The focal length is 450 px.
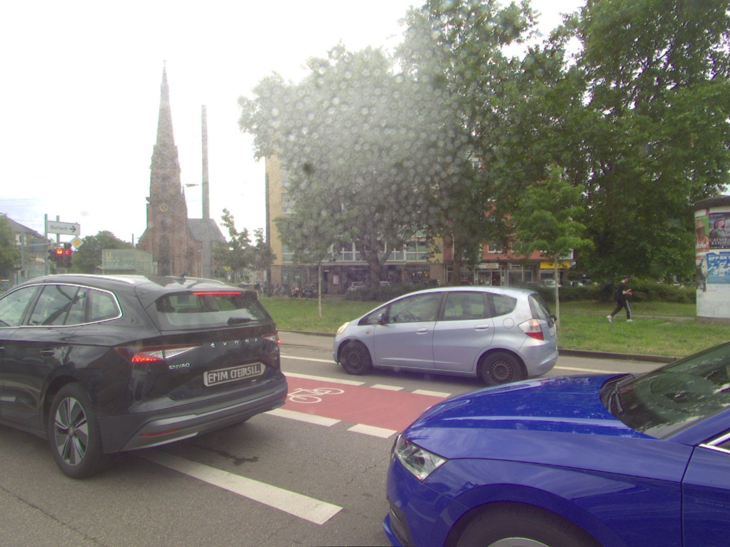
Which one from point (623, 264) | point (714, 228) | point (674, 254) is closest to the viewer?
point (714, 228)

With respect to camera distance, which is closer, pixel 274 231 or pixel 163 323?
pixel 163 323

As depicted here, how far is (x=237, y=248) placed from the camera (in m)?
28.5

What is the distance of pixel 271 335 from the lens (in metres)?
4.32

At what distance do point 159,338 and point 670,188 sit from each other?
79.8 feet

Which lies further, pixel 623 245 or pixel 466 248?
pixel 466 248

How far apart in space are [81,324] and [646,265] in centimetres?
2649

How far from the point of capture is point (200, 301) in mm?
3987

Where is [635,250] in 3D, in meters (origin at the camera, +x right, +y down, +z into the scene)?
(15.39, -1.25, 25.75)

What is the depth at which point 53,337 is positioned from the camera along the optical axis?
364 cm

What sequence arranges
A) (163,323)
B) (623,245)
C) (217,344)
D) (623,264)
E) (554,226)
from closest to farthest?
(163,323)
(217,344)
(554,226)
(623,245)
(623,264)

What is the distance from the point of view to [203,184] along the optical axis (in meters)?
23.1

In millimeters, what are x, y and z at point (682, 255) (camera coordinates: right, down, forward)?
(15683, -836, 22345)

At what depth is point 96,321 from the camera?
11.9 ft

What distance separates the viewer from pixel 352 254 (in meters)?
49.8

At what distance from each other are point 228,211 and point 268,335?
25753mm

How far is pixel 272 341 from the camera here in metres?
4.35

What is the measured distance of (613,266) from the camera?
2707 centimetres

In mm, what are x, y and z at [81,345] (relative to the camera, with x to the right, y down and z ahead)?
(-2281, 560, 3564)

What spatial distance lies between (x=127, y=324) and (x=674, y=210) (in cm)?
2849

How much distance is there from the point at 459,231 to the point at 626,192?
11328mm

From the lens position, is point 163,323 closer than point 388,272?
Yes

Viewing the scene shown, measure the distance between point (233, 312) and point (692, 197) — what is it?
30.4 metres
